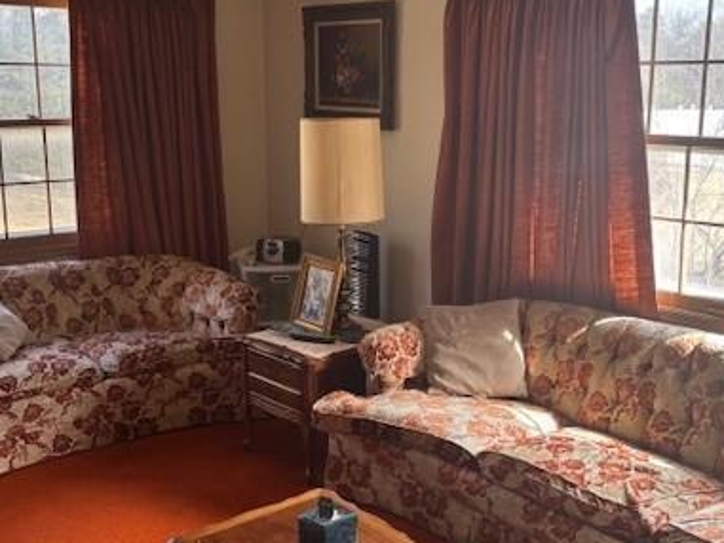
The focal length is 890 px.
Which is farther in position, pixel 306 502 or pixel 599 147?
pixel 599 147

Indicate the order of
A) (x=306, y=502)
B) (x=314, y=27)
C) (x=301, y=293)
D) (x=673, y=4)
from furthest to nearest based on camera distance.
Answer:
(x=314, y=27), (x=301, y=293), (x=673, y=4), (x=306, y=502)

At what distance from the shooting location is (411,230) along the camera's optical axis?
4.42 meters

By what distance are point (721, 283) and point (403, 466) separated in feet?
4.54

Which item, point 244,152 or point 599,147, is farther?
point 244,152

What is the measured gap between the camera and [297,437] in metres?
4.19

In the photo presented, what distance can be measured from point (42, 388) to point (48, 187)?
50.7 inches

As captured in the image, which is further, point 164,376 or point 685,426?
point 164,376

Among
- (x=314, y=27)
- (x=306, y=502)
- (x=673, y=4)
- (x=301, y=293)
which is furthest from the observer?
(x=314, y=27)

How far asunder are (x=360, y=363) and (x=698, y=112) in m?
1.66

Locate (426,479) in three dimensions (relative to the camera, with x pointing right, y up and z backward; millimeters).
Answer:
(229, -737, -3141)

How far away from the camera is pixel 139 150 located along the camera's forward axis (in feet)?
15.3

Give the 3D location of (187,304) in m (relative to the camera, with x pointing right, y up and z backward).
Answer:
(-0.88, -0.17, -4.53)

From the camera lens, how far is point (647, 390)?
122 inches

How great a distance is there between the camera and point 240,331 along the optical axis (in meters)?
4.26

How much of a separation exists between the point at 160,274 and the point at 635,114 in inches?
99.5

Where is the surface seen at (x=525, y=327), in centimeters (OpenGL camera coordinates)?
(66, -23, -357)

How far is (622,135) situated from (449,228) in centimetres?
97

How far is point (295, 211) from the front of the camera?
17.0 ft

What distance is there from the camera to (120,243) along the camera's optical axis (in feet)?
15.4

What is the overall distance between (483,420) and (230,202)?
257cm

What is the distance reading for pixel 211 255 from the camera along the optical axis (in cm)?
501

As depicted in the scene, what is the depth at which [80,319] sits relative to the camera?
4.41m
